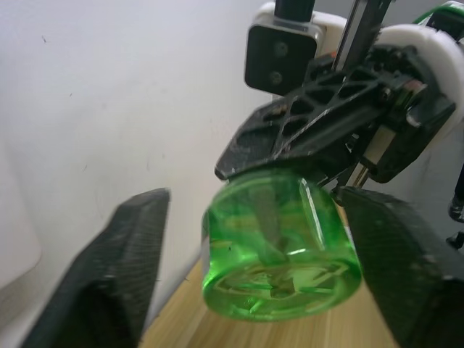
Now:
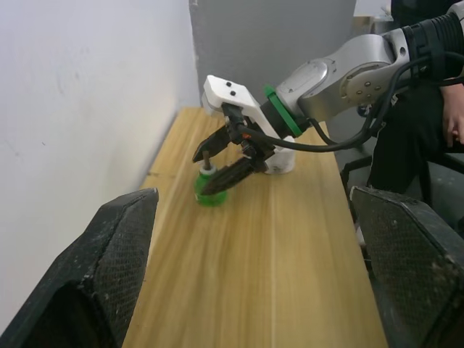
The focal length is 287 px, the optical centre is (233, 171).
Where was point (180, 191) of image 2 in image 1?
hidden
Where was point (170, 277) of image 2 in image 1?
out of view
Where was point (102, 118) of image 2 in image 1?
[180, 188]
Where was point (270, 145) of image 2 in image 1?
moved
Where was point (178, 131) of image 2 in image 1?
hidden
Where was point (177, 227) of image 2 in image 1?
hidden
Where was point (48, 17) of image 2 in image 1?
[156, 107]
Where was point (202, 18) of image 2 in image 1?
hidden
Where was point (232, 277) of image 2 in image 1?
out of view
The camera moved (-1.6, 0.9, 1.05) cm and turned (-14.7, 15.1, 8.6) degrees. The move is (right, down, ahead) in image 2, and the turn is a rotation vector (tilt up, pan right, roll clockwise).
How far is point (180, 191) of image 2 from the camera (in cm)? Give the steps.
Match in image 1: hidden, so can't triangulate
Estimated depth: about 40.1 cm
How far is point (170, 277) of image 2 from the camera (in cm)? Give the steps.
Match in image 1: out of view, so can't triangulate
Estimated depth: about 30.1 cm
